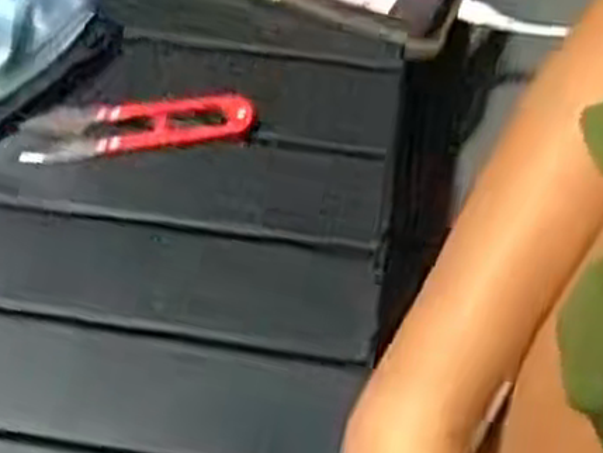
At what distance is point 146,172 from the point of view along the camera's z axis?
519mm

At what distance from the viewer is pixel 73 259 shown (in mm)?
488

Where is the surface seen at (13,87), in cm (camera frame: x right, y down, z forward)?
(-14.3, -6.9, 51.2)

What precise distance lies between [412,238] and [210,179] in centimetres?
10.4

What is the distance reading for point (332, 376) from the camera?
462 mm

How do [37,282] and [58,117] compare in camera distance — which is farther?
[58,117]

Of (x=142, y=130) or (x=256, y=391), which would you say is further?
(x=142, y=130)

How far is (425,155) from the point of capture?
0.53 meters

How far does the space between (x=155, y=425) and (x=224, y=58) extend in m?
0.22

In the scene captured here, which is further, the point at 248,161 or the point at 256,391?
the point at 248,161

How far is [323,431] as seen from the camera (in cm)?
44.9

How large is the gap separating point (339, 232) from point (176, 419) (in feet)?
0.40

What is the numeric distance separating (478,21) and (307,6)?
0.09 meters

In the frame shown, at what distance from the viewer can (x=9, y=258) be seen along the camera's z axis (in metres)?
0.49

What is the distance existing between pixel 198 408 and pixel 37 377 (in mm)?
73

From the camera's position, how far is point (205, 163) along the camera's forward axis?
52.4 cm

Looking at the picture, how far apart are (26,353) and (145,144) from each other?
0.13 meters

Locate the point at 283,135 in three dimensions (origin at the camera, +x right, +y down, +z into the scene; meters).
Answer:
(-0.010, -0.046, 0.535)

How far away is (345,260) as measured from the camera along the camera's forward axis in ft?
1.62

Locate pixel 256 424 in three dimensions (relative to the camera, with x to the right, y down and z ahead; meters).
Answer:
(-0.020, 0.086, 0.450)

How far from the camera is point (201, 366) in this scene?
46.1 centimetres
